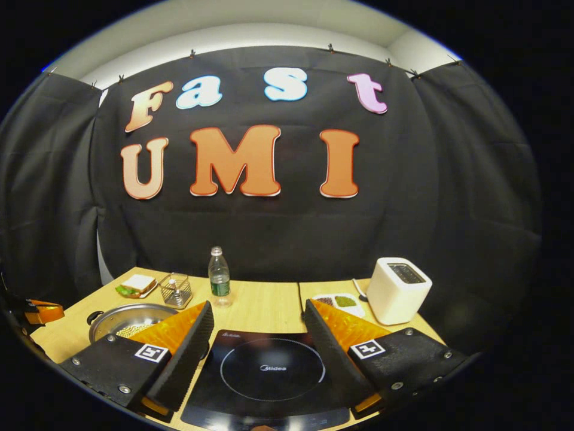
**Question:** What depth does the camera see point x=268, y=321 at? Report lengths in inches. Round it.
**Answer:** 18 in

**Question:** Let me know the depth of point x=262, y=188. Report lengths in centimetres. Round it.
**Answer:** 70 cm

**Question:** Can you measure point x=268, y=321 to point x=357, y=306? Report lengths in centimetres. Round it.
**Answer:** 28 cm

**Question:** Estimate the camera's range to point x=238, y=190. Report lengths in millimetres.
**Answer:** 694 mm

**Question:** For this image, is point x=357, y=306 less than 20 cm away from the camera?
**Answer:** no

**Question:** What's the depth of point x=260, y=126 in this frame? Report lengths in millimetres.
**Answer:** 654 mm

